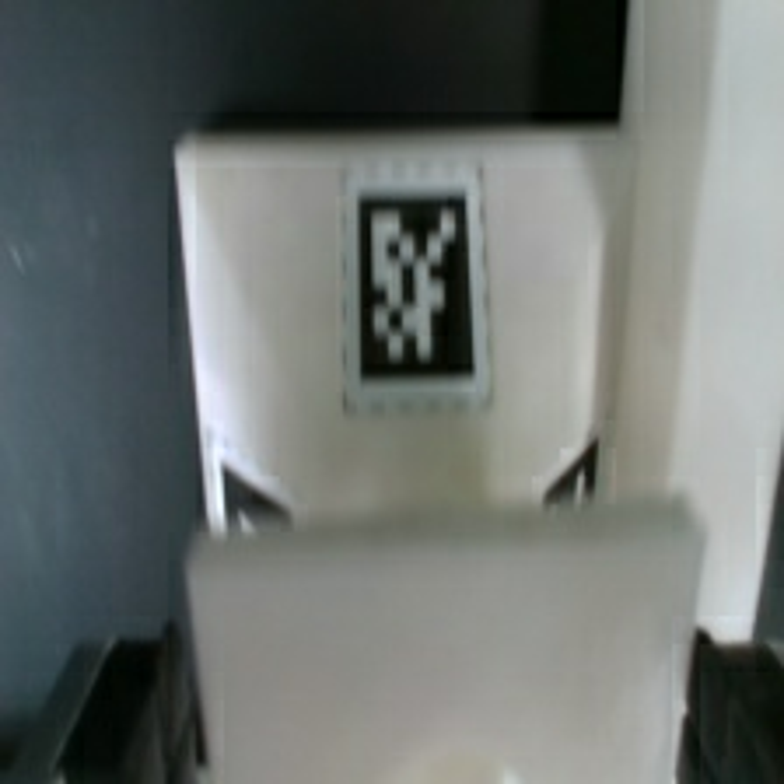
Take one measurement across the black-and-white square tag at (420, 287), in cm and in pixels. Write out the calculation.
True size ~ 2.5 cm
Opposite edges: (349, 289), (485, 286)
Size in the image = sqrt((485 - 349)**2 + (289 - 286)**2) = 136 px
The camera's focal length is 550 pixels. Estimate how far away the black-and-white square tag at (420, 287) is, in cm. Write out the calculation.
Depth = focal length * true size / size in the image = 550 * 2.5 / 136 = 10.1 cm
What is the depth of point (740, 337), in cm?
9.0
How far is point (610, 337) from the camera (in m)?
0.106
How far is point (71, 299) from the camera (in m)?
0.112
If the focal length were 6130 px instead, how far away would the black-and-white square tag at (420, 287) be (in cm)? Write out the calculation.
Depth = focal length * true size / size in the image = 6130 * 2.5 / 136 = 112.7 cm
